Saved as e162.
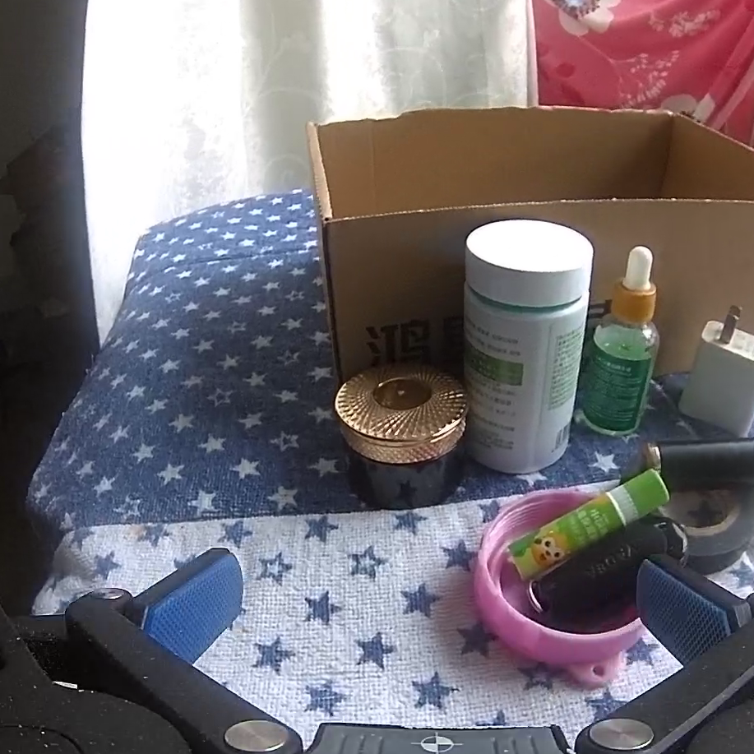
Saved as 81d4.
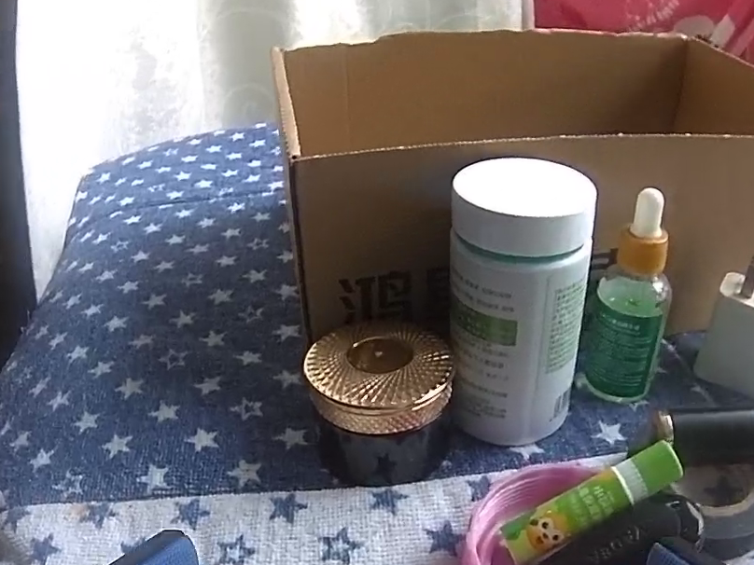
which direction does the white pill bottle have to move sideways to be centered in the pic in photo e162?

left

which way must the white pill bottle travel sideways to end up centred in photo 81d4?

left

